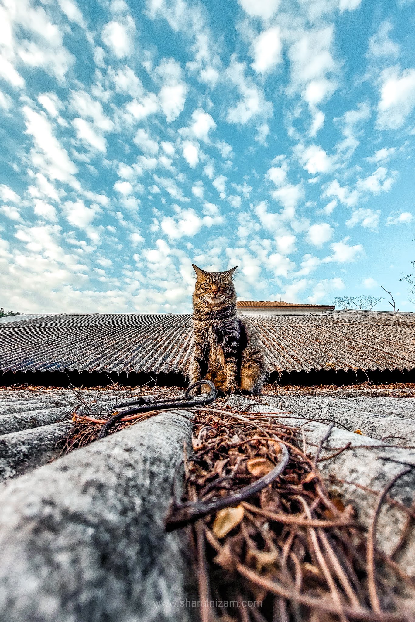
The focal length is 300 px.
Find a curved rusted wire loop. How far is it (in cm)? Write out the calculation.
Pixel: (220, 503)
Endpoints: (165, 525), (287, 463)
Apparent span = sqrt((287 - 165)^2 + (525 - 463)^2) = 137 px
Actual span ≈ 11.3 cm
Distance from the camera = focal length * actual span / apparent span = 300 * 11.3 / 137 = 24.7 cm
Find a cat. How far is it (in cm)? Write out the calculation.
Pixel: (223, 338)
Endpoints: (205, 270), (238, 392)
Apparent span = sqrt((238 - 205)^2 + (392 - 270)^2) = 126 px
Actual span ≈ 35.8 cm
Distance from the camera = focal length * actual span / apparent span = 300 * 35.8 / 126 = 85.2 cm
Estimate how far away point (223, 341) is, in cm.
85.7
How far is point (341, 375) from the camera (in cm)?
111.0
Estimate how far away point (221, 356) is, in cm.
84.7
